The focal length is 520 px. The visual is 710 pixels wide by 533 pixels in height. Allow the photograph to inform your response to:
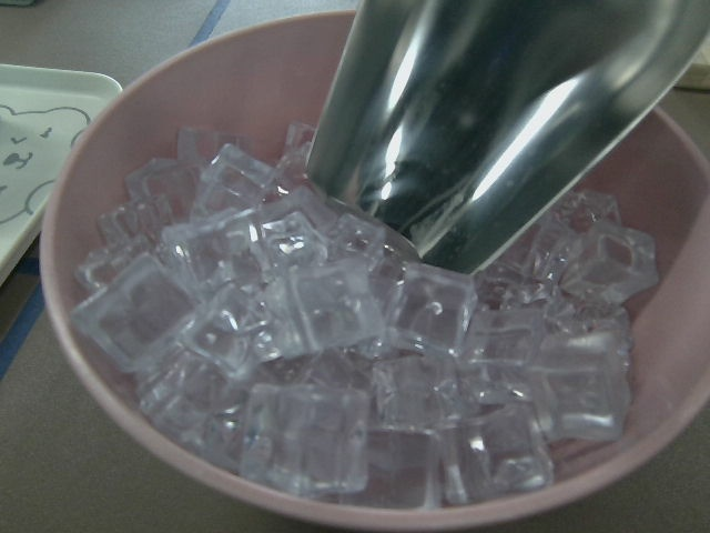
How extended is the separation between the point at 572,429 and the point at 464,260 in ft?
0.209

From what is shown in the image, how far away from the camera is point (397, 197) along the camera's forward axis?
0.610 feet

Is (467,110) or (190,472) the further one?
(467,110)

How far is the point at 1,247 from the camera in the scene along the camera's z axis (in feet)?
0.848

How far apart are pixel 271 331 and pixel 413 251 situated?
60 mm

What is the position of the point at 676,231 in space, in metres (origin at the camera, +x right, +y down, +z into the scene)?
(0.104, -0.012, 0.167)

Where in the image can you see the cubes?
(323, 312)

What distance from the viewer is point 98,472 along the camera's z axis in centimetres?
19.5

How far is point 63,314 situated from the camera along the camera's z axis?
0.420ft

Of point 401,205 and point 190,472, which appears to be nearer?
point 190,472

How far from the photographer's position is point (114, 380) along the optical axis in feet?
0.401

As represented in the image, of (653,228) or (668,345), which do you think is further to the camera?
(653,228)

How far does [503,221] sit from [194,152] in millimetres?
125

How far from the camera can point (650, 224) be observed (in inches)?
7.03

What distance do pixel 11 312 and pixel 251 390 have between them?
16.8 cm

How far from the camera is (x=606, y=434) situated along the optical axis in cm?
12.5

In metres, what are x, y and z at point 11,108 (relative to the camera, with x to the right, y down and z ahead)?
(-0.221, -0.104, 0.330)

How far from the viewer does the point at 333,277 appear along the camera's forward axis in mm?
151
